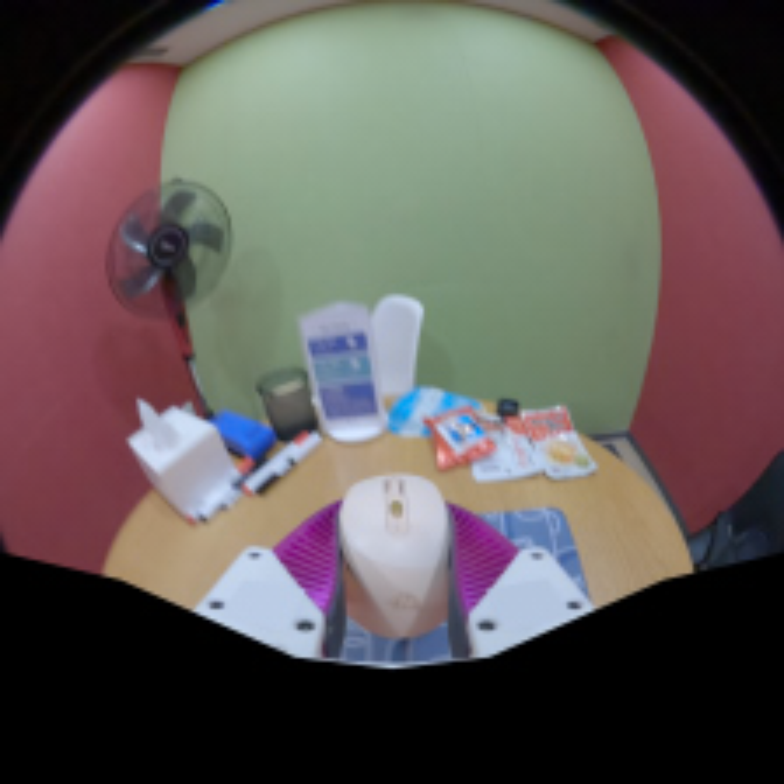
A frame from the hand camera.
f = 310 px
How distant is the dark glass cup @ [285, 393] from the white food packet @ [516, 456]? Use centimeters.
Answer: 35.3 centimeters
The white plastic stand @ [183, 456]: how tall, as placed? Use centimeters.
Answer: 12.8 centimeters
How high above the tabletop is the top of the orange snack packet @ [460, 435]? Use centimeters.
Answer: 3.1 centimeters
